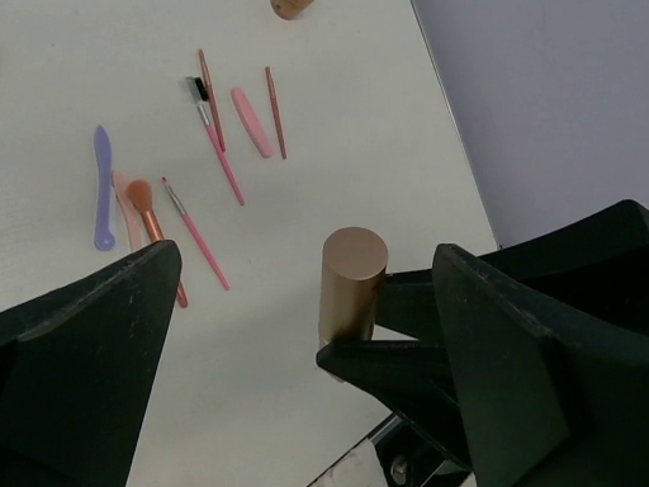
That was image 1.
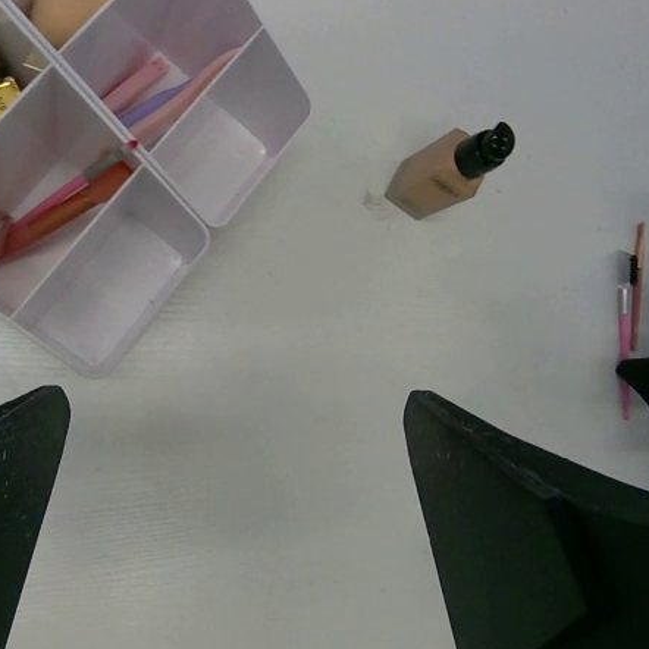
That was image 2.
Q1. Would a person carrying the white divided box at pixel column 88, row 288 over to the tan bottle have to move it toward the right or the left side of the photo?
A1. right

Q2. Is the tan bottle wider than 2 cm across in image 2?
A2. Yep.

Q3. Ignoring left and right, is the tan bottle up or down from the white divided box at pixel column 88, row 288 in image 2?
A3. up

